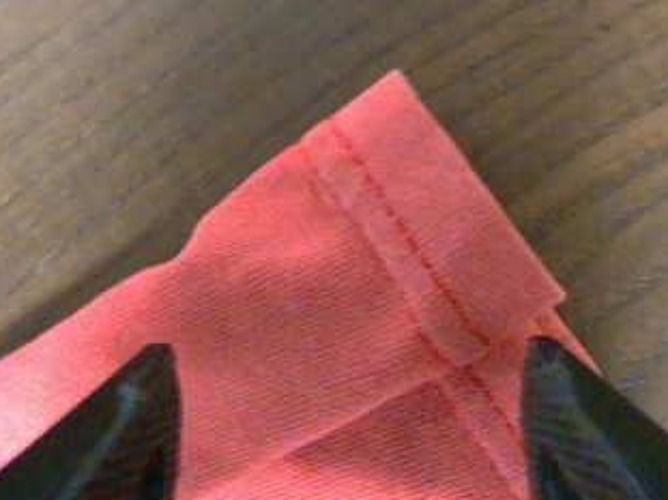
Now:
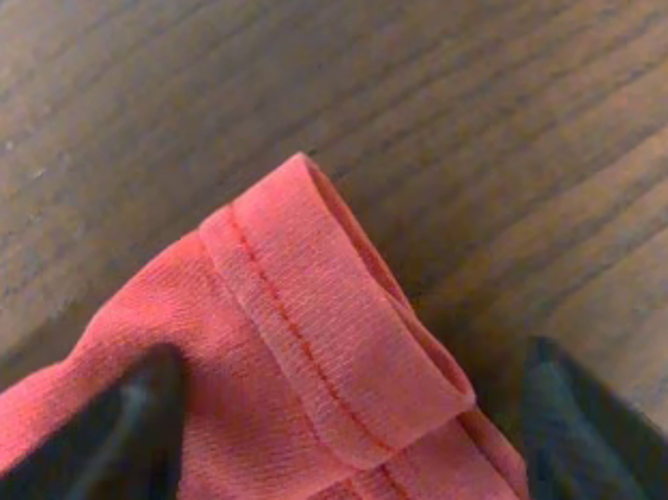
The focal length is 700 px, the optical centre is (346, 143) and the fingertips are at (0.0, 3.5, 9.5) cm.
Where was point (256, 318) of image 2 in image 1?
[361, 217]
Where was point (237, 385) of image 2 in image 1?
[337, 283]
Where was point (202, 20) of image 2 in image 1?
out of view
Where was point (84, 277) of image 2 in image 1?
[187, 186]
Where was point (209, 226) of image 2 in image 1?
[312, 137]
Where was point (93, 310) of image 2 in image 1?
[196, 218]
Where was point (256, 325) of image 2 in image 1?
[361, 224]
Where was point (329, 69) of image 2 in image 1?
out of view
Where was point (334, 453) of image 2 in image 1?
[431, 344]
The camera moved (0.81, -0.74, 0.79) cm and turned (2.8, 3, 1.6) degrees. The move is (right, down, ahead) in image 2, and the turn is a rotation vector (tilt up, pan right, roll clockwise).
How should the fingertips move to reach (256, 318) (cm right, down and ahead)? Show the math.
Same point in image 1: (361, 217)
Lens distortion: small
With the camera's turn undone = (361, 217) rotated by (-2.8, -3, -1.6) degrees = (327, 252)
Parallax in x = 327 - 256 = 71 px
Pixels from centre = 327 - 346 = -19 px
Depth = (focal length · move right - pixels from centre · move ahead) / parallax = (700 · 0.81 - (-19) · 0.79) / 71 = (567 - (-15.01)) / 71 = 582.01 / 71 = 8.2 cm
Right of the camera = (x - centre x) · depth / focal length = (256 - 346) · 8.2 / 700 = -1.1 cm
Down from the camera = (y - centre y) · depth / focal length = (318 - 143) · 8.2 / 700 = 2.0 cm
From the fingertips = (right, down, depth) - fingertips = (-1.1, 2.0, 8.2) - (0.0, 3.5, 9.5) = (-1.1, -1.5, -1.3) cm
Between the fingers? no
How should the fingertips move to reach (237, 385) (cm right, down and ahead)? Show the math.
Same point in image 1: (337, 283)
Lens distortion: small
With the camera's turn undone = (337, 283) rotated by (-2.8, -3, -1.6) degrees = (304, 320)
Parallax in x = 304 - 237 = 67 px
Pixels from centre = 304 - 346 = -42 px
Depth = (focal length · move right - pixels from centre · move ahead) / parallax = (700 · 0.81 - (-42) · 0.79) / 67 = (567 - (-33.18)) / 67 = 600.18 / 67 = 9.0 cm
Right of the camera = (x - centre x) · depth / focal length = (237 - 346) · 9.0 / 700 = -1.4 cm
Down from the camera = (y - centre y) · depth / focal length = (385 - 143) · 9.0 / 700 = 3.1 cm
From the fingertips = (right, down, depth) - fingertips = (-1.4, 3.1, 9.0) - (0.0, 3.5, 9.5) = (-1.4, -0.4, -0.5) cm
Between the fingers? yes
